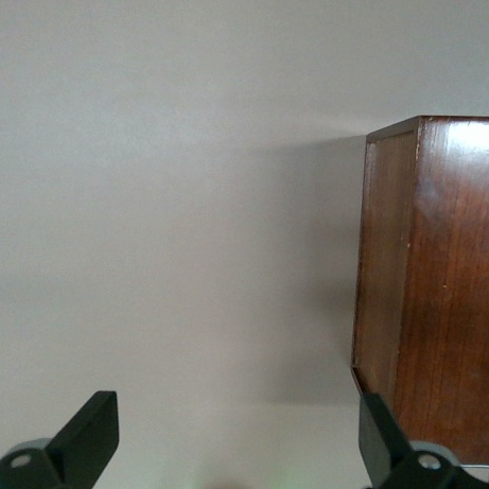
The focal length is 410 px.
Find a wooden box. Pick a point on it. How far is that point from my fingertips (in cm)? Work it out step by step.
Where the fingertips would meet: pixel (238, 414), depth ≈ 16.4 cm
Wooden box: pixel (476, 339), depth ≈ 39.3 cm
Forward = object depth - fingertip depth = 39.3 - 16.4 = 22.9 cm
Right of the fingertips ≈ 21.5 cm
Down from the fingertips ≈ 1.5 cm
Distance = √(forward² + right² + down²) = √(22.9² + 21.5² + 1.5²) = 31.4 cm
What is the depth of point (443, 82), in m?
0.544
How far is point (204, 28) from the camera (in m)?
0.537
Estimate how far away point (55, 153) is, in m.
0.576
